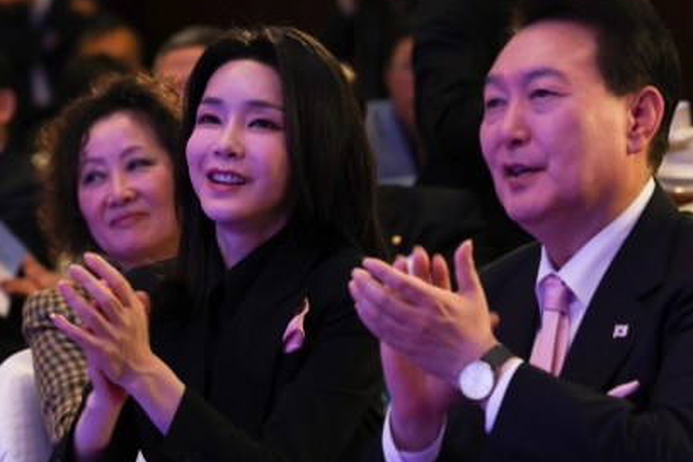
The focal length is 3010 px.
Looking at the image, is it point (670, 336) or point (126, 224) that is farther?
point (126, 224)

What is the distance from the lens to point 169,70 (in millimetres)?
8161

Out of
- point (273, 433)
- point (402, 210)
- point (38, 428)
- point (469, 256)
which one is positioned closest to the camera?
point (469, 256)

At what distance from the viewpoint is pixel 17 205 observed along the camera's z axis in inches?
348

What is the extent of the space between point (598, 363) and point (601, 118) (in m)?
0.27

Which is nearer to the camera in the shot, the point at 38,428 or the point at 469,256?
the point at 469,256

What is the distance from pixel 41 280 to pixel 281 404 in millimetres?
4288

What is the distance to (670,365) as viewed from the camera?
3017 millimetres

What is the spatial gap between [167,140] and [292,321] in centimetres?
127

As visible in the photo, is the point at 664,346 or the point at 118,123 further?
the point at 118,123

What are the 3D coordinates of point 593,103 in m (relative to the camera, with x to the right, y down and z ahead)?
(0.26, -0.14, 3.20)

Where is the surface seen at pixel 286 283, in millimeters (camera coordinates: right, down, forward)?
(-76, 68, 3859)

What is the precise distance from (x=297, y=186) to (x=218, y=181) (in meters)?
0.12

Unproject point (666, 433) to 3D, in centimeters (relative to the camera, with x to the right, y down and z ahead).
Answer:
(30, 19, 282)

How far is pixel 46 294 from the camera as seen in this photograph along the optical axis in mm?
4846

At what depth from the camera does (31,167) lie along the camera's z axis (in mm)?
9049

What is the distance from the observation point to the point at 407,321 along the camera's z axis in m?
2.82

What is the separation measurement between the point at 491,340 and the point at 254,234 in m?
1.09

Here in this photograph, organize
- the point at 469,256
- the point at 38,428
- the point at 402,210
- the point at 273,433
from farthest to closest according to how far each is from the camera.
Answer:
the point at 402,210
the point at 38,428
the point at 273,433
the point at 469,256

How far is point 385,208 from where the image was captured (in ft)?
17.6

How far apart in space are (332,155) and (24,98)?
32.5 ft

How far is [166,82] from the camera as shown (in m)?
5.24

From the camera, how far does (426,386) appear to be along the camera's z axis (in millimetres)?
3145
